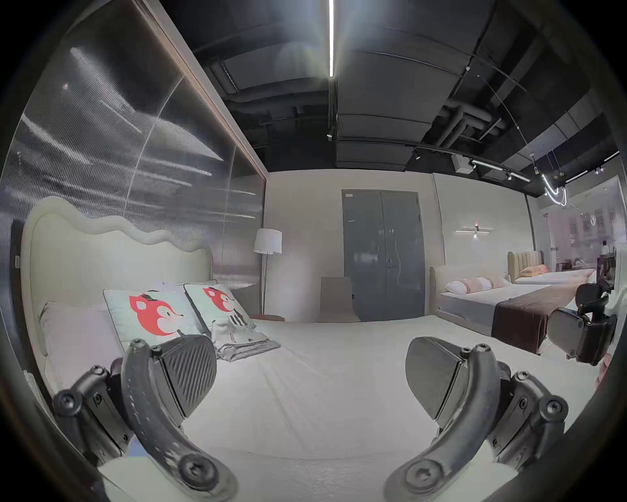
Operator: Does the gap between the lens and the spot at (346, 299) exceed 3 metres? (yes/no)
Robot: no
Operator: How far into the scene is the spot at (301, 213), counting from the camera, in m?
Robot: ~3.13 metres
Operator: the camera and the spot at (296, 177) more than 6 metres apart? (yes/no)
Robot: no
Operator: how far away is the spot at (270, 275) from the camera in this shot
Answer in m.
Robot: ~3.02 metres
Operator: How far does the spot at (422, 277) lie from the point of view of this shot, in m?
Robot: ~2.85 metres
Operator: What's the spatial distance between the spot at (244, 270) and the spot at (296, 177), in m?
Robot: ~1.91 metres
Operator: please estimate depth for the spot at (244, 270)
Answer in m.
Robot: ~2.40 metres
